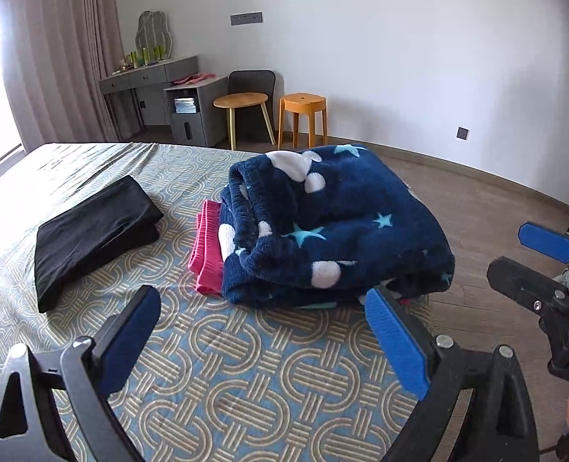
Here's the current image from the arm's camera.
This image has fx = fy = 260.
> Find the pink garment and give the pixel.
(206, 242)
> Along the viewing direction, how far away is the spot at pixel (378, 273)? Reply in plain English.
Depth: 0.236 m.
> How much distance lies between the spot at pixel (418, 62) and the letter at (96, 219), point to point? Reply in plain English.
This photo doesn't show any letter.
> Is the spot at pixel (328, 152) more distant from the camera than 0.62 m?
no
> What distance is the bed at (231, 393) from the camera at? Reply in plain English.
That's 0.219 m.
